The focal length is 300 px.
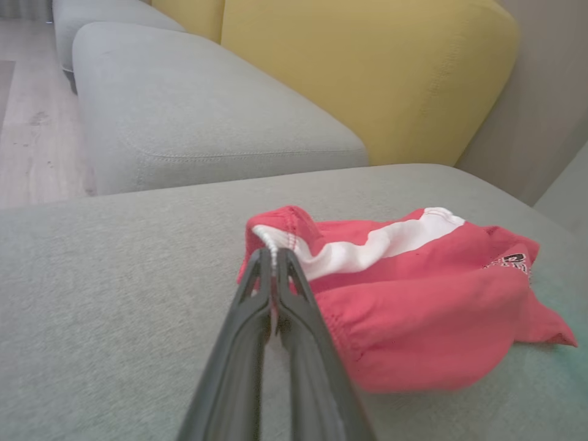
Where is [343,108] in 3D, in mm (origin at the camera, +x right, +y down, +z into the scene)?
(137, -308, 849)

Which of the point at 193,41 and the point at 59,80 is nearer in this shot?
the point at 193,41

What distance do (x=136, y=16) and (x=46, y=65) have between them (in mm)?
638

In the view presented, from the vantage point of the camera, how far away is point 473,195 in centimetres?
53.9

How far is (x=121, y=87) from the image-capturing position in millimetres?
604

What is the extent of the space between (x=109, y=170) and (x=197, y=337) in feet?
1.371

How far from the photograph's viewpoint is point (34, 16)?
231.0cm

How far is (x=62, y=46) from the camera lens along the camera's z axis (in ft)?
4.118

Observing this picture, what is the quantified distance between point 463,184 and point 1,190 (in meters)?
1.141

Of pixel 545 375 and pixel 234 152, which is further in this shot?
pixel 234 152

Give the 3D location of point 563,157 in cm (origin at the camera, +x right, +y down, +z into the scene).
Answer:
(72.4, -16.8, 83.2)

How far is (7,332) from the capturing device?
15.7cm

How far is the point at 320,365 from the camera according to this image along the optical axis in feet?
0.206

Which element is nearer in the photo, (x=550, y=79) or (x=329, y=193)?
(x=329, y=193)

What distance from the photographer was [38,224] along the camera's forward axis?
23.2 centimetres

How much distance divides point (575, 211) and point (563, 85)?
0.383 m

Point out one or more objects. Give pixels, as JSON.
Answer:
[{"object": "garment", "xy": [407, 306]}]

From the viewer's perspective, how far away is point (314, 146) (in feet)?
2.107
